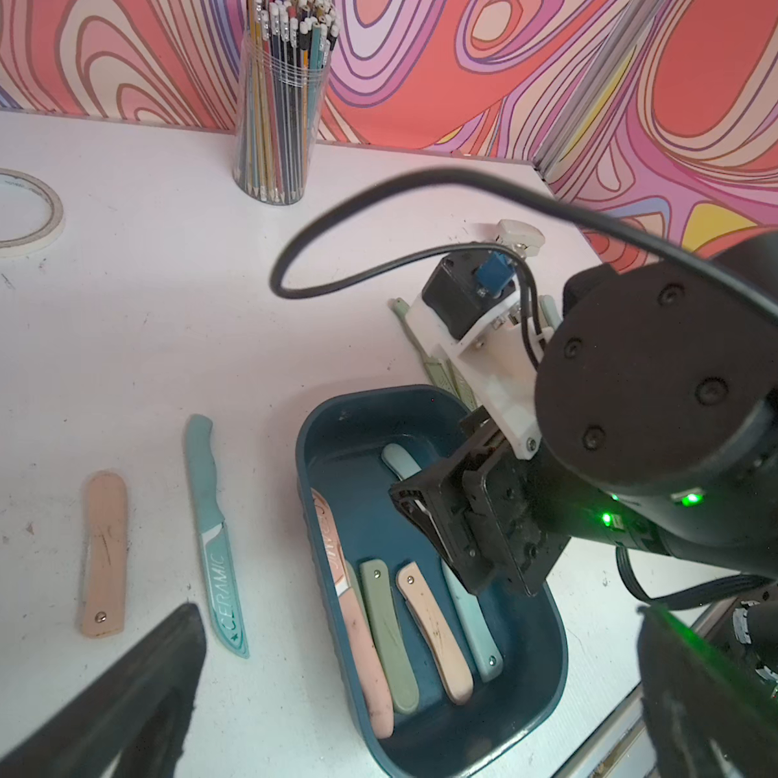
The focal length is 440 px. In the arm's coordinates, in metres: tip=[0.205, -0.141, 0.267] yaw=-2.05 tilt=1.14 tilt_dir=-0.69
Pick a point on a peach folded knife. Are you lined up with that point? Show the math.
Peach folded knife: at (103, 552)
Going straight down, the gripper lands at: (257, 690)
Gap right in the picture ≈ -0.111 m
Gap up in the picture ≈ 0.068 m
Picture right, in the arm's axes = (cos(yaw), sin(yaw)) = (cos(-2.05), sin(-2.05)) = (-0.461, -0.887)
Picture up, in the arm's axes = (-sin(yaw), cos(yaw)) = (0.887, -0.461)
Move = gap right * picture right + gap up * picture up = -0.111 * (-0.461, -0.887) + 0.068 * (0.887, -0.461) = (0.111, 0.067) m
New position = tip + move = (0.205, -0.141) + (0.111, 0.067) = (0.316, -0.074) m
Distance to move = sqrt(0.111^2 + 0.067^2) = 0.130 m
Lined up (within 0.02 m)? 0.130 >= 0.02, so no
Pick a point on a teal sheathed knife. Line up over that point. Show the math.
Teal sheathed knife: at (216, 539)
Going straight down, the gripper lands at: (257, 690)
Gap right in the picture ≈ -0.045 m
Gap up in the picture ≈ 0.085 m
Picture right, in the arm's axes = (cos(yaw), sin(yaw)) = (cos(-2.05), sin(-2.05)) = (-0.461, -0.887)
Picture up, in the arm's axes = (-sin(yaw), cos(yaw)) = (0.887, -0.461)
Move = gap right * picture right + gap up * picture up = -0.045 * (-0.461, -0.887) + 0.085 * (0.887, -0.461) = (0.096, 0.001) m
New position = tip + move = (0.205, -0.141) + (0.096, 0.001) = (0.301, -0.140) m
Distance to move = sqrt(0.096^2 + 0.001^2) = 0.096 m
Lined up to begin with (within 0.02 m)? 0.096 >= 0.02, so no
